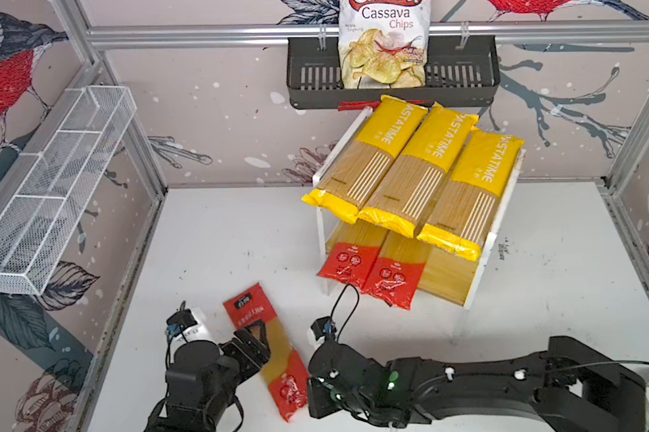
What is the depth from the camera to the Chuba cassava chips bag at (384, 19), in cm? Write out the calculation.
Opposite edges: (338, 18), (429, 20)
Physical size ≈ 16.8 cm
Size in pixels = √((429 − 338)² + (20 − 18)²) = 91 px
Focal length ≈ 480 px
Depth = focal length × physical size / size in pixels = 480 × 16.8 / 91 = 88.6 cm
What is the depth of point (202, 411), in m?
0.60
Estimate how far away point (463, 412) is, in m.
0.57
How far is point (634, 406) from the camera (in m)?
0.49
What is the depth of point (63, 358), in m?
0.90
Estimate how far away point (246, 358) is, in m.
0.71
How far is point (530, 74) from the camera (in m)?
1.05
